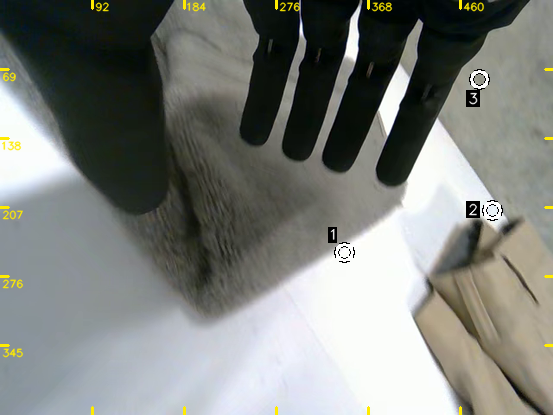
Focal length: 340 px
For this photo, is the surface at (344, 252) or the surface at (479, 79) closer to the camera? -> The surface at (344, 252)
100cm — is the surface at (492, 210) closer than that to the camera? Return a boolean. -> True
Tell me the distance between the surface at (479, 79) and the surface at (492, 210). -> 21.8cm
